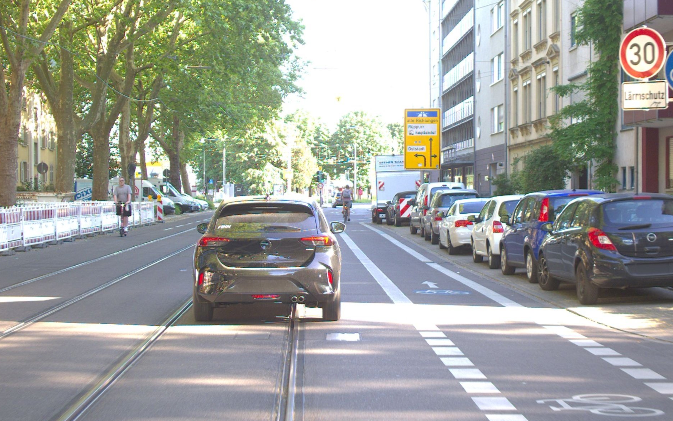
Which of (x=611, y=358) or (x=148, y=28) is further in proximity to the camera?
(x=148, y=28)

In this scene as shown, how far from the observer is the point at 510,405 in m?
8.65

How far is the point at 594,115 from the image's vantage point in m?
42.1

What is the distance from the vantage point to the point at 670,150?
1483 inches

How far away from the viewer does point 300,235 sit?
43.7 ft

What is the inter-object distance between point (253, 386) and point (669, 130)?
3047cm

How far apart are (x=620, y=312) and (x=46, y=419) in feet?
29.9

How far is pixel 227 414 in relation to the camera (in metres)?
8.32

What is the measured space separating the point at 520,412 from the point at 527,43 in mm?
54998

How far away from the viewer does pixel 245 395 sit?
9011 millimetres

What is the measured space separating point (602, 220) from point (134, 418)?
31.2ft

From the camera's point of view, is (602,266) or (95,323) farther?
(602,266)

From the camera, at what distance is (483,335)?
12951mm

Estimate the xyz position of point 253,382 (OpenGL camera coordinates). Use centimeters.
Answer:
(-64, -133, -955)

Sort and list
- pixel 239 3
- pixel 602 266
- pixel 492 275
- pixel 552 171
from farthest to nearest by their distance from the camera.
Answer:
pixel 239 3 → pixel 552 171 → pixel 492 275 → pixel 602 266

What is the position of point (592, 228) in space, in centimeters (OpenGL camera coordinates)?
(348, -25, -1673)

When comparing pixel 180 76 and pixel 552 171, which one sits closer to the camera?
pixel 552 171

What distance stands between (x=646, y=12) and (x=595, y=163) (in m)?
6.61

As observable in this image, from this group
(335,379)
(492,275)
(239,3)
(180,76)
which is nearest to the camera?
(335,379)

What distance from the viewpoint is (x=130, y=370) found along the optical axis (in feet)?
34.2

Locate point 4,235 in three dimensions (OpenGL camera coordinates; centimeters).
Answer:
(-790, -58, -2918)

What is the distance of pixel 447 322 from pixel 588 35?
29.4m

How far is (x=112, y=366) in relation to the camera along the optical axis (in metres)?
10.5
